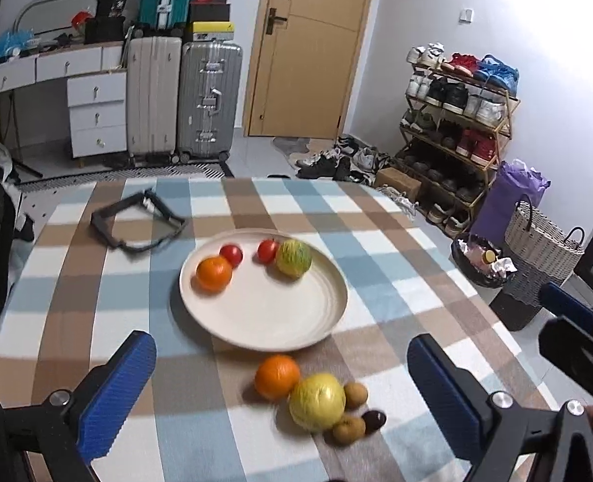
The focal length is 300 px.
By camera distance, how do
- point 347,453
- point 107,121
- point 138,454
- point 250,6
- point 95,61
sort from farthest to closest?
point 250,6, point 107,121, point 95,61, point 347,453, point 138,454

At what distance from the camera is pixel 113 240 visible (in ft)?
1.418

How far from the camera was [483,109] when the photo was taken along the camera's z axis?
1406 mm

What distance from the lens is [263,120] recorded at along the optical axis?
8.665ft

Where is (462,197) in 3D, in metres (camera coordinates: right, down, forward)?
(1.035, -0.271, 1.668)

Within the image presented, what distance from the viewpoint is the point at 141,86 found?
5.007 ft

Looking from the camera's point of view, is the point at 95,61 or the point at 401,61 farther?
the point at 401,61

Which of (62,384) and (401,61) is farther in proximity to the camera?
(401,61)

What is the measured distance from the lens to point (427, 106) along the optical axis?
1.948 m

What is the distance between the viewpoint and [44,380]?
0.224m

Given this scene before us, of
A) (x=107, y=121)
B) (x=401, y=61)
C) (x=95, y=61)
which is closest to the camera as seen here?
(x=95, y=61)

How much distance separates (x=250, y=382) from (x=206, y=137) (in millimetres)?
1933

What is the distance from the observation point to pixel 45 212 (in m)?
1.247

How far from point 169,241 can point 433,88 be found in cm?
189.5

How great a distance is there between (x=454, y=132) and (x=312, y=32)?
153.5cm

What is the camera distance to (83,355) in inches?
10.69

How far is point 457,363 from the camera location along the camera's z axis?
14.81 inches

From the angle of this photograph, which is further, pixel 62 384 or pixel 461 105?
pixel 461 105

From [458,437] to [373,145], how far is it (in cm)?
292.6

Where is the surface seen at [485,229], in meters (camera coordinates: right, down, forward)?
(1.093, -0.072, 1.499)

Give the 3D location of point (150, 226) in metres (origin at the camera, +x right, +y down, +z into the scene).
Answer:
(-0.263, -0.028, 0.502)

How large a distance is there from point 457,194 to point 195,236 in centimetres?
170.7

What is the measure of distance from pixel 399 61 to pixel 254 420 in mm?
2817
